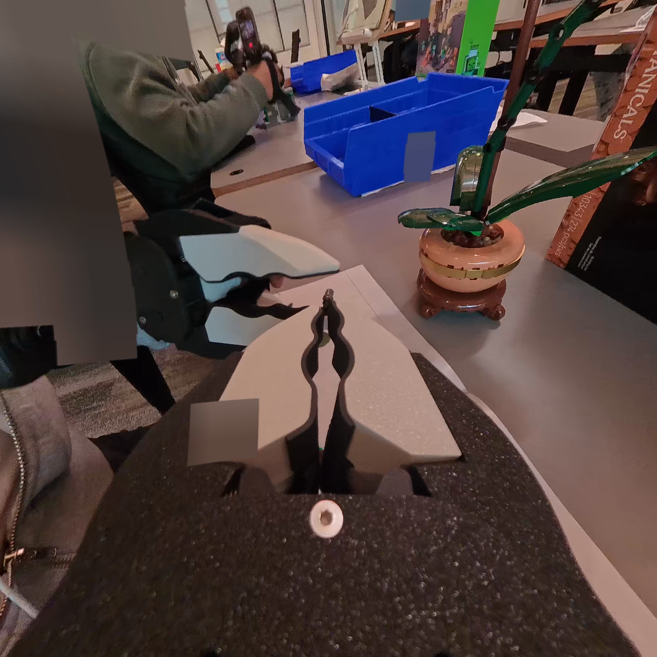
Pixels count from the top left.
[INFO] depth of pixel (344, 311): 4.6 inches.
[INFO] extra depth of pixel (304, 195) over pixel (214, 385): 17.6 inches.
[INFO] range delta pixel (476, 125) minus pixel (332, 550): 16.4 inches.
[INFO] depth to pixel (474, 123): 18.1 inches.
